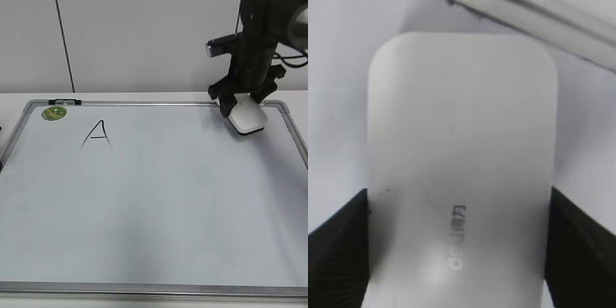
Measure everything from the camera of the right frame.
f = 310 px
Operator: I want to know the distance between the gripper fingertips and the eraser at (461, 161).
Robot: 1 inch
